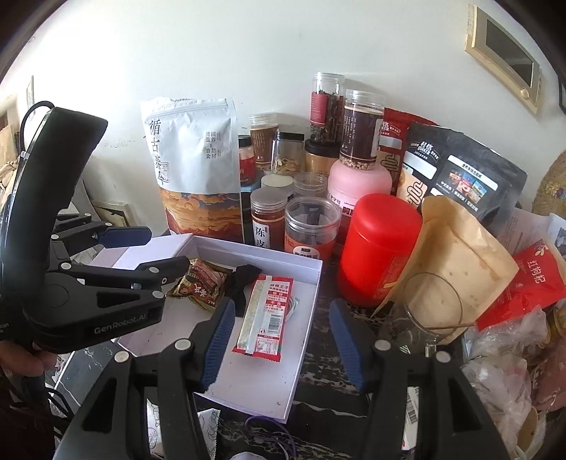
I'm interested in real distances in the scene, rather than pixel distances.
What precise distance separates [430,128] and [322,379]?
0.392 meters

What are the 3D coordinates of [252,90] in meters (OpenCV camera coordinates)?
(-0.062, -0.327, 0.374)

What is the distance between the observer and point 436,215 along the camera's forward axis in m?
0.201

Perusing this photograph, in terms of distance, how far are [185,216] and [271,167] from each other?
0.197 meters

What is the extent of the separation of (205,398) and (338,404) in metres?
0.165

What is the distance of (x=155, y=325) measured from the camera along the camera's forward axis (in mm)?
279

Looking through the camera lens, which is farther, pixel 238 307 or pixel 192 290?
pixel 238 307

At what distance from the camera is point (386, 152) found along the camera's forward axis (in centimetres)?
34.3

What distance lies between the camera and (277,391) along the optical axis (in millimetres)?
221

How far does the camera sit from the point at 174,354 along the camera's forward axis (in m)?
0.066

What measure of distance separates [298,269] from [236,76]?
0.420 meters

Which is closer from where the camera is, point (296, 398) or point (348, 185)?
point (296, 398)

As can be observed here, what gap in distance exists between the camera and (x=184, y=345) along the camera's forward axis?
7.2cm

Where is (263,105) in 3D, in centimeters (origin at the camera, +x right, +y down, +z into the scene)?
(-3.8, -29.5, 39.2)

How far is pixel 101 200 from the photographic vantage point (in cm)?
79.0

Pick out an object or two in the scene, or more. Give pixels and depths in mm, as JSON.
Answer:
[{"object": "long red-and-white sachet", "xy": [265, 318], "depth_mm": 275}, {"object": "brown snack packet", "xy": [201, 283], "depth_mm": 289}, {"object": "tan pouch", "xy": [456, 258], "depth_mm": 197}, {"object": "open white box", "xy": [261, 389], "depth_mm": 224}]

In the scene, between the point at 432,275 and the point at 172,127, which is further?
the point at 172,127

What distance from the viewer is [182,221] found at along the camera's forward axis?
0.356 m
